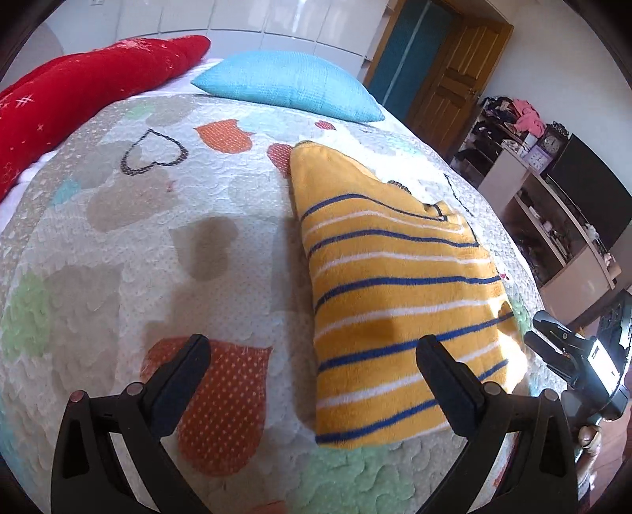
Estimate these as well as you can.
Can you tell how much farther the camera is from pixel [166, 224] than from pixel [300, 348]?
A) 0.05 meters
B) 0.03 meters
B
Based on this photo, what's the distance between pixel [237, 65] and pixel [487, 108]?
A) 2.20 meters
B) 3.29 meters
A
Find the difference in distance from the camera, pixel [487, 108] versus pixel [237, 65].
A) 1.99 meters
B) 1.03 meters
B
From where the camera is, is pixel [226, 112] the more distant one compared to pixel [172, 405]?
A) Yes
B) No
A
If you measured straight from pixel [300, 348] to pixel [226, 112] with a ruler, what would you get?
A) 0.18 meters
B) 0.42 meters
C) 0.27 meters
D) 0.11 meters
B
